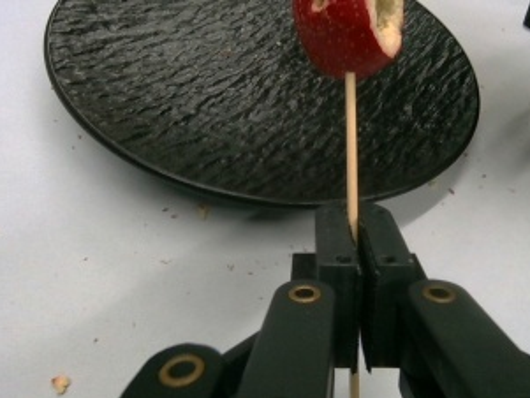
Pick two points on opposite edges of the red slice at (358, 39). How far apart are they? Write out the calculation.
Real size ≈ 2.4 cm
Endpoints: (300, 39), (400, 39)
Size in the image = 400 − 300 = 100 px
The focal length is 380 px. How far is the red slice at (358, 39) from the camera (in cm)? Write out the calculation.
Distance = focal length × real size / size in the image = 380 × 2.4 / 100 = 9.1 cm
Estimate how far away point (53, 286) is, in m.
0.13
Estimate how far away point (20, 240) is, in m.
0.13
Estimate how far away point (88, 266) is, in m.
0.13
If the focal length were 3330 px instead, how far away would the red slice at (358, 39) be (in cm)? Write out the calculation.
Distance = focal length × real size / size in the image = 3330 × 2.4 / 100 = 79.9 cm
